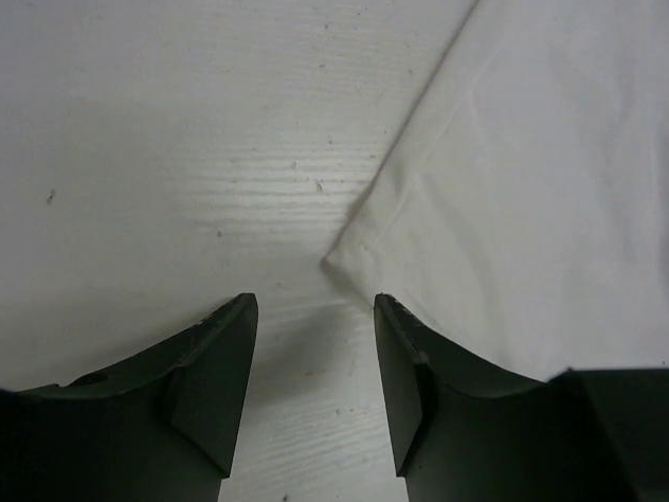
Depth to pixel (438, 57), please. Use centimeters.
Maybe 19 centimeters.
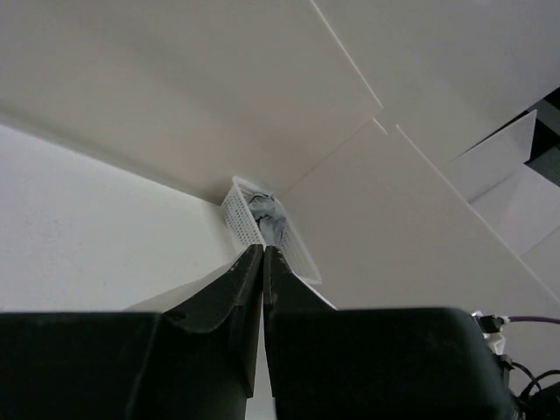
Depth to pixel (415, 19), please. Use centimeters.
Maybe 81 centimeters.
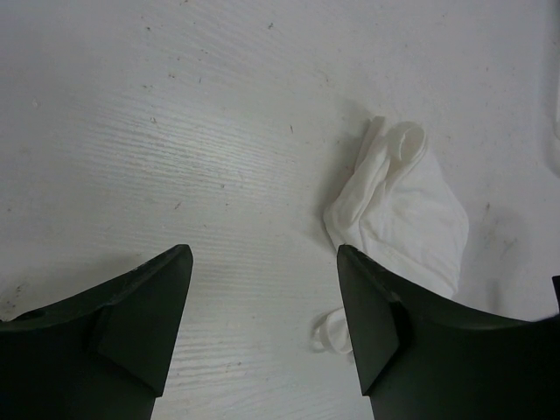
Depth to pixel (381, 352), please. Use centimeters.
Maybe 9 centimeters.
